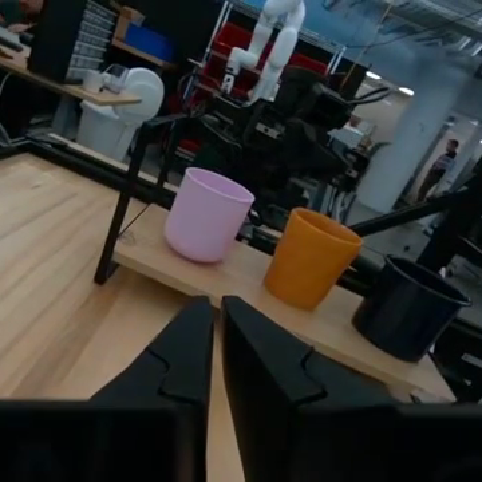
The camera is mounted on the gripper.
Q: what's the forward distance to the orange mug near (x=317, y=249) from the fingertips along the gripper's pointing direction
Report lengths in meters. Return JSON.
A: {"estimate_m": 0.355}
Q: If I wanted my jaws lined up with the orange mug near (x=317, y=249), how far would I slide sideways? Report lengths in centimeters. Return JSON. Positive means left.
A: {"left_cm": -13.9}
